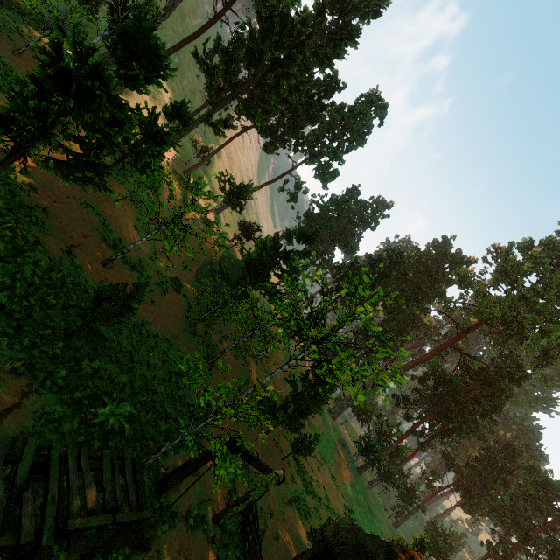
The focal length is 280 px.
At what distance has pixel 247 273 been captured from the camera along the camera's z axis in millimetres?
27922

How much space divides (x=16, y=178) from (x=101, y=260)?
5106mm

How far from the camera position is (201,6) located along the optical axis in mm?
66188

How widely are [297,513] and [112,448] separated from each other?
16704 mm

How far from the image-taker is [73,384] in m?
9.58

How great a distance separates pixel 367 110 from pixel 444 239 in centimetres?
2870

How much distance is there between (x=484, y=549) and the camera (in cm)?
7544

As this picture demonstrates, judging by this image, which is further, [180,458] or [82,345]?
[180,458]

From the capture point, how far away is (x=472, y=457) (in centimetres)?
6025

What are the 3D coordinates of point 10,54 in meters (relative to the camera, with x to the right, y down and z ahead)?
(-17.64, -14.77, 18.36)

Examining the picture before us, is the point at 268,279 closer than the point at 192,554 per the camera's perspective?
No

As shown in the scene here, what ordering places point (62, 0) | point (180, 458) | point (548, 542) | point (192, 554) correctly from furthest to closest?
point (548, 542), point (62, 0), point (180, 458), point (192, 554)

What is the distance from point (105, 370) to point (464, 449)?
80085mm

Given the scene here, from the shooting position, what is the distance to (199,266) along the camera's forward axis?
31.4 m

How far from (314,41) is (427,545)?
50.0 metres

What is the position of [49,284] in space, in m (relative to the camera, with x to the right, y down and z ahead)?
(-9.16, 0.19, 11.12)

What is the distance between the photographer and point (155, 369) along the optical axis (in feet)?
49.1

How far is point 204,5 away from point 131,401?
9185 centimetres

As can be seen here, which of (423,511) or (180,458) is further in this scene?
(423,511)

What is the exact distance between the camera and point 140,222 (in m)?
23.9

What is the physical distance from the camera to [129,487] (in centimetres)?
725

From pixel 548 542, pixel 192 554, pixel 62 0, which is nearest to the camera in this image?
pixel 192 554

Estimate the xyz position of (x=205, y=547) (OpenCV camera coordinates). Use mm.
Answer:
(-2952, 10546, 11047)
